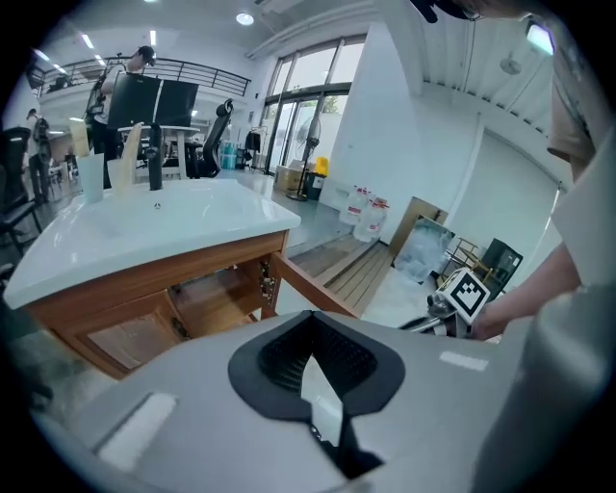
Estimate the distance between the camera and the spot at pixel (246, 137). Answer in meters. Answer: Approx. 3.97 meters
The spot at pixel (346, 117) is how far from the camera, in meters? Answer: Approx. 2.25 meters
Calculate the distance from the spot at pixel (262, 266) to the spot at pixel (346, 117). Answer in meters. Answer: Approx. 3.21 meters
